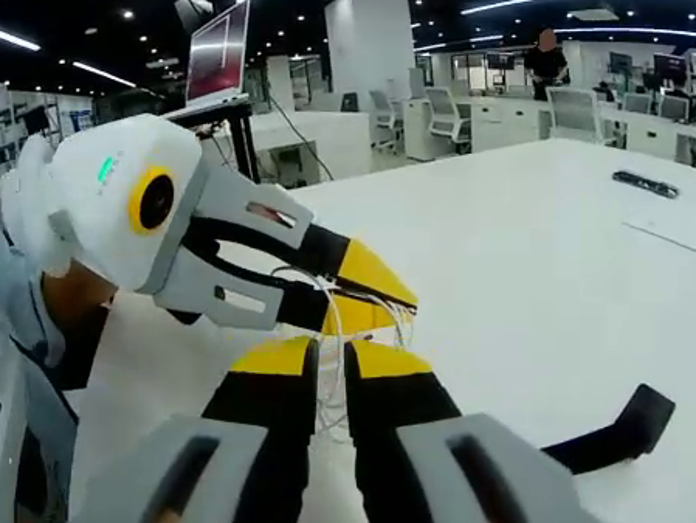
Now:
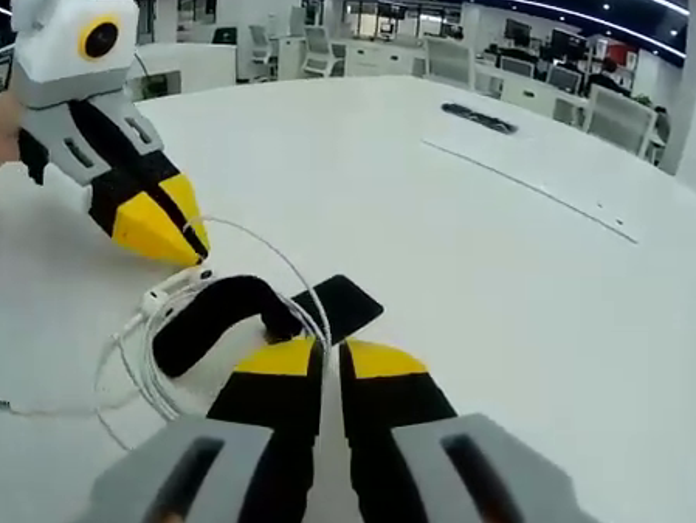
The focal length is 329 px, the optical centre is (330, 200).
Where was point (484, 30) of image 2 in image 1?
[588, 67]
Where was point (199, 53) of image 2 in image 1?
[328, 122]
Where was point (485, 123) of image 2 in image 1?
[655, 189]
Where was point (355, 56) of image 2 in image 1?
[480, 114]
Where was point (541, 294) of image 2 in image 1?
out of view
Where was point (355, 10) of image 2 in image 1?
[463, 63]
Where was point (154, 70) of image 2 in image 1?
[285, 141]
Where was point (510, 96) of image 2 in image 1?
[636, 141]
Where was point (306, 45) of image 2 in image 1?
[429, 107]
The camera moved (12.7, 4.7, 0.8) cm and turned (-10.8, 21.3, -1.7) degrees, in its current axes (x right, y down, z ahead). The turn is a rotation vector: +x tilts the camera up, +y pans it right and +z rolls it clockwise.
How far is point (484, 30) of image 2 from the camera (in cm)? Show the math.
Same point in image 1: (588, 67)
Lens distortion: too large to triangulate
Depth by eye ≈ 486.1 cm
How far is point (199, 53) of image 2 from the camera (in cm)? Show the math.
Same point in image 1: (328, 122)
Lens distortion: too large to triangulate
Depth by eye ≈ 181.1 cm
